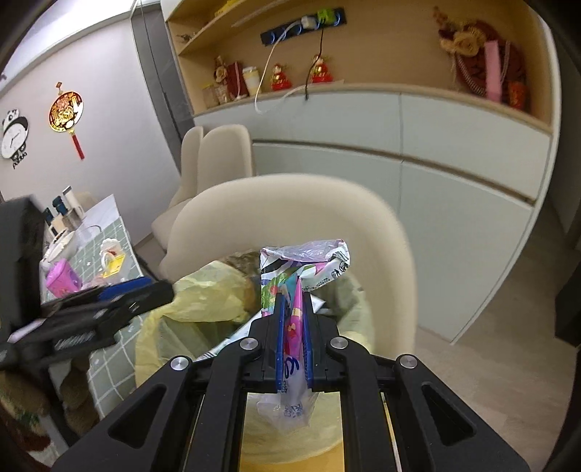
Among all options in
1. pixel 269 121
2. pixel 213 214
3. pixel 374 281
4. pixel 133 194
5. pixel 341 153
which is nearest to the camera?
pixel 374 281

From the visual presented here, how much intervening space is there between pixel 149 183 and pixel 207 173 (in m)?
1.398

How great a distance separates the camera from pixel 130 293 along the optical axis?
4.91 inches

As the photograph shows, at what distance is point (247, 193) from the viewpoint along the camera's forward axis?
28.9 cm

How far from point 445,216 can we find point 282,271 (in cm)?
61.1

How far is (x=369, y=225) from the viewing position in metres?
0.242

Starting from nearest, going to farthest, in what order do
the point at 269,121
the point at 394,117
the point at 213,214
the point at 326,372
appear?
the point at 326,372
the point at 213,214
the point at 394,117
the point at 269,121

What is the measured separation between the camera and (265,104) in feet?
2.450

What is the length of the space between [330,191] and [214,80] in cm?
144.0

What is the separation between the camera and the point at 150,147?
169.5 cm

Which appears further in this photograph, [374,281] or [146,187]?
[146,187]

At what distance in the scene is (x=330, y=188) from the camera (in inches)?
10.15

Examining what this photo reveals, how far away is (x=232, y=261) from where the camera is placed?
291mm

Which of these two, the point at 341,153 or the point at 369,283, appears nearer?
the point at 369,283

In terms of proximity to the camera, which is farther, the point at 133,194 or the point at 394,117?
the point at 133,194

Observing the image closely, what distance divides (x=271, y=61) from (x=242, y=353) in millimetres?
1262

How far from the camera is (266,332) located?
0.089m

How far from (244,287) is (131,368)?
21.6 centimetres

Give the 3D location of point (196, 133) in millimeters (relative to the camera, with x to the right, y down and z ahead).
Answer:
(-538, -628, 1081)

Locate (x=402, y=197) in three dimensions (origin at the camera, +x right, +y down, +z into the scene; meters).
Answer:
(0.337, -0.140, 0.612)

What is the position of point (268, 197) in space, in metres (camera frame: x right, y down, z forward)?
(-0.028, -0.059, 0.281)

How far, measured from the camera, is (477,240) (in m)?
0.488

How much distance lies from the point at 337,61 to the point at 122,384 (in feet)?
3.770
